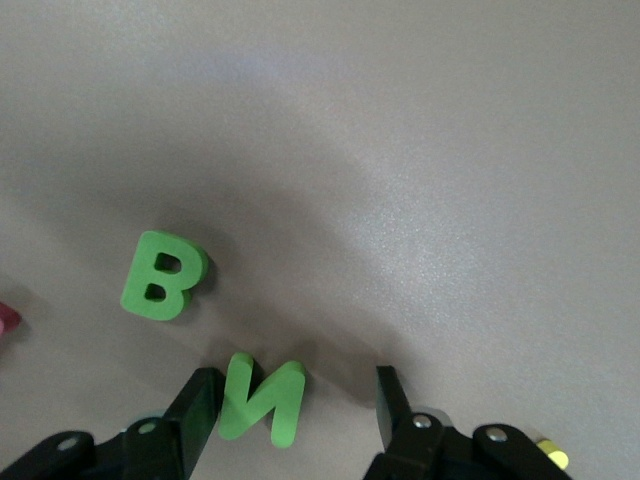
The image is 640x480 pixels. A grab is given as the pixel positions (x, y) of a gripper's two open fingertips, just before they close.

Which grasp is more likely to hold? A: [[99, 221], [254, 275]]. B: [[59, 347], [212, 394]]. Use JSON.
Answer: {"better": "A", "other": "misses"}

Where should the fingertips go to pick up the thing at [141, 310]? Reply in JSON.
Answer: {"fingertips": [[106, 254], [230, 296]]}

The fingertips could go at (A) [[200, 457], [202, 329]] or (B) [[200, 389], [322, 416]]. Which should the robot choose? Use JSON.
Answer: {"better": "B", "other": "misses"}

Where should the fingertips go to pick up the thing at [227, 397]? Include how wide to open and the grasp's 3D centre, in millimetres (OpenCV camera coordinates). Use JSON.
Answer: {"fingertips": [[196, 388], [328, 407]], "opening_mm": 52, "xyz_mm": [-23, 61, 150]}

